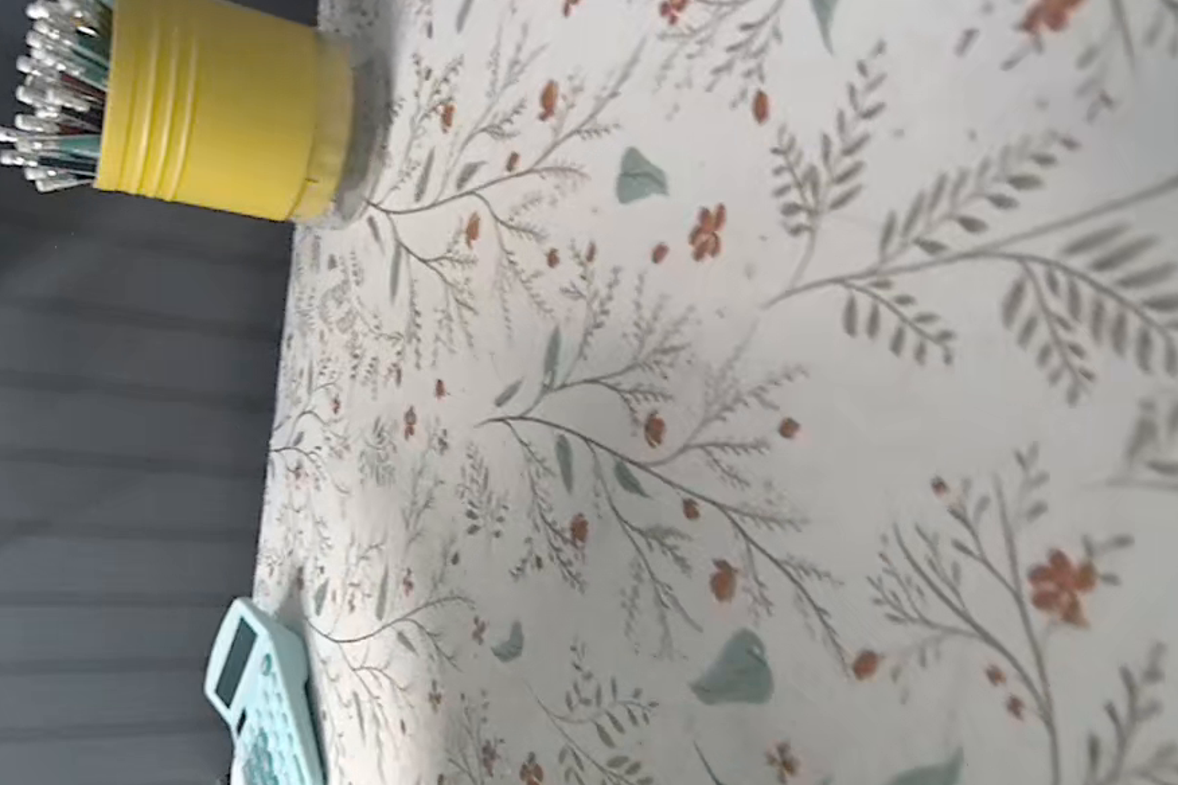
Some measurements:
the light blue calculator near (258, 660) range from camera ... 0.623 meters
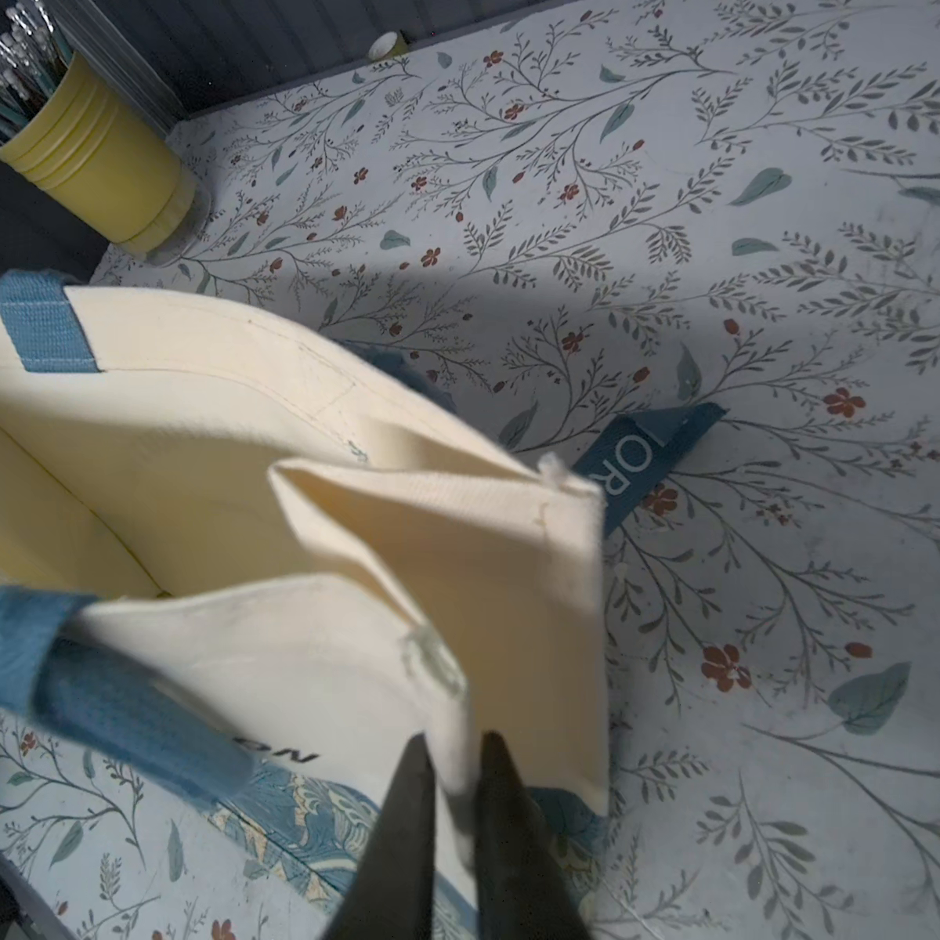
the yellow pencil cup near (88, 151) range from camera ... 0.460 meters
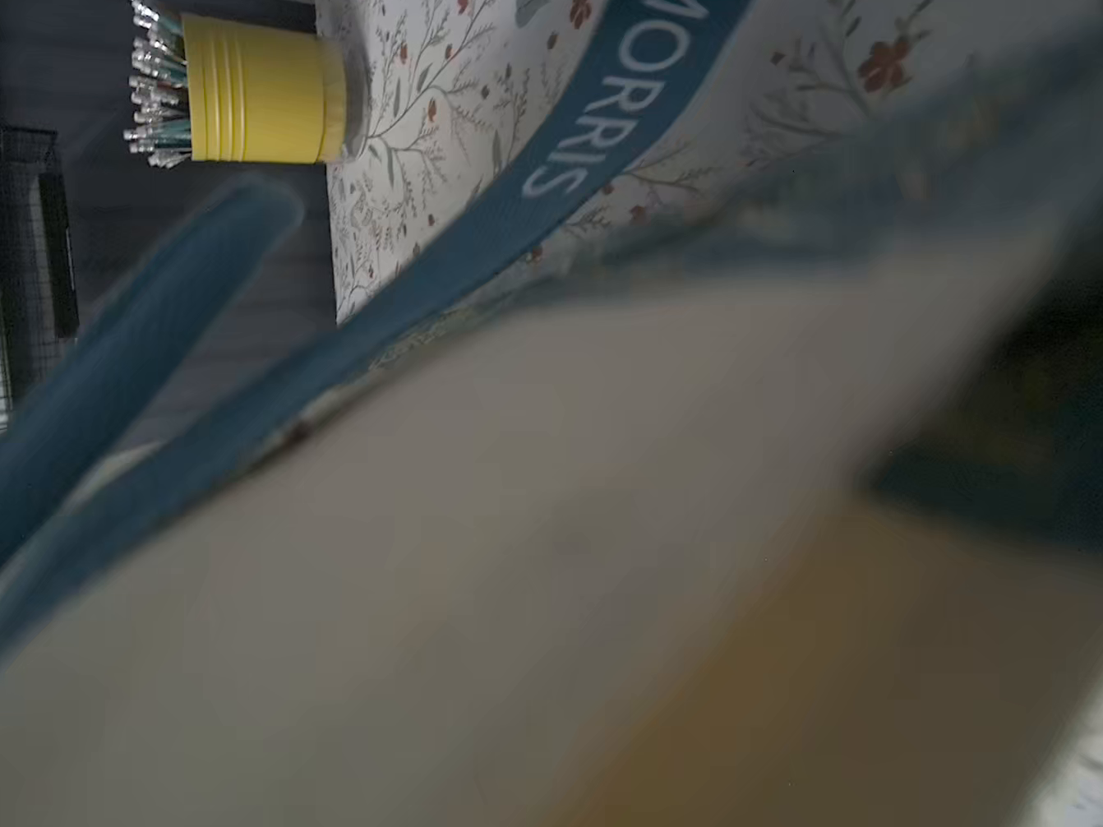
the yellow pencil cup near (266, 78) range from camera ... 0.473 meters
